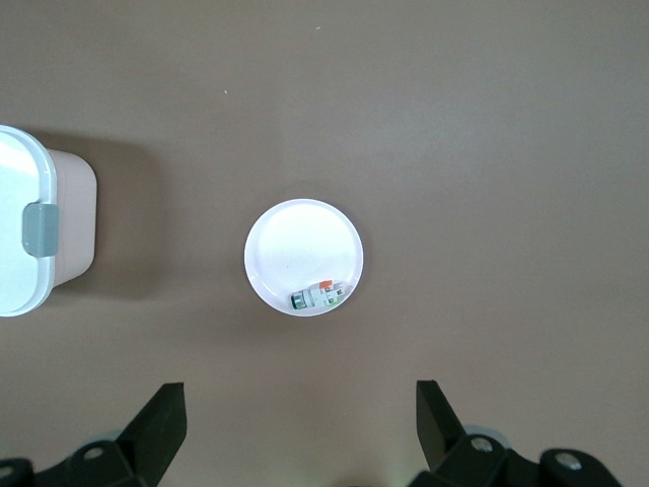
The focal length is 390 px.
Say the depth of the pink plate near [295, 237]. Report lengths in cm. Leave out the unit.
61.7
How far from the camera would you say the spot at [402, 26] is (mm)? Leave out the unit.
577
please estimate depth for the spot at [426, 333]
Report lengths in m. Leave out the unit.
0.639
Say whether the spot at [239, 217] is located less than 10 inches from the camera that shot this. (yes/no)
No.
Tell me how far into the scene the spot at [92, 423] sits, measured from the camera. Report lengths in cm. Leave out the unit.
67.8
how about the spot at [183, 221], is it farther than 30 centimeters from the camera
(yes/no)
Yes.
